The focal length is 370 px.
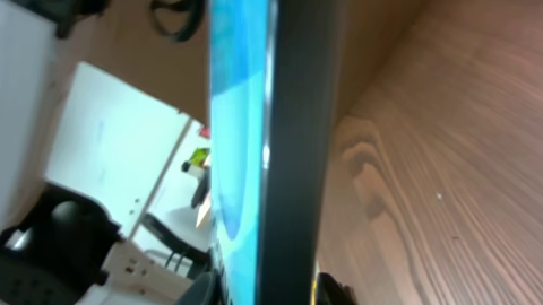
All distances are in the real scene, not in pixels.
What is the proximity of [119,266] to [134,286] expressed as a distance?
23mm

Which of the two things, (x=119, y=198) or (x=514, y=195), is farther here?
(x=119, y=198)

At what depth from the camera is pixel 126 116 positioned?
261.6cm

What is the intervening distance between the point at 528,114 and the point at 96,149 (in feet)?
9.212

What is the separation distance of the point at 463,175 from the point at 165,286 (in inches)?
14.65

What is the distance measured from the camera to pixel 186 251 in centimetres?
296.8

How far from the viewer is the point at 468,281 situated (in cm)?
39.0

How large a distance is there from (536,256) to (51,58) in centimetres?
43.0

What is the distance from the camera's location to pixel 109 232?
335mm

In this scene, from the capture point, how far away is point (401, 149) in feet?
1.968

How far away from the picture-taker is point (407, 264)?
1.572 ft

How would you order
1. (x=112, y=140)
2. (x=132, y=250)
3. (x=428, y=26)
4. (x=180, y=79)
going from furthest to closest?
(x=112, y=140) → (x=180, y=79) → (x=428, y=26) → (x=132, y=250)

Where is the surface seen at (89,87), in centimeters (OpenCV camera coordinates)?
(-124.5, -44.6, 249.0)

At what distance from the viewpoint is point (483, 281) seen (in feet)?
1.233

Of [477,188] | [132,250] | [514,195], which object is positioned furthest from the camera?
[477,188]

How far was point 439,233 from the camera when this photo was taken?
17.85 inches

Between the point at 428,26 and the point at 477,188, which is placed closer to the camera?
the point at 477,188

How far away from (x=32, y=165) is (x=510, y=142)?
47.5 cm

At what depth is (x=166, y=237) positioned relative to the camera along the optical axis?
2960mm

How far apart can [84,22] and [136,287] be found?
8.89 inches

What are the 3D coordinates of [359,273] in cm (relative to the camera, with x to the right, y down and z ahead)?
(13.4, 18.6, 56.0)

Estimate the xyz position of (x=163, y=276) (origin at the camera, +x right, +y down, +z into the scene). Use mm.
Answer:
(-106, 121, 356)

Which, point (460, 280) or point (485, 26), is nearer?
point (460, 280)
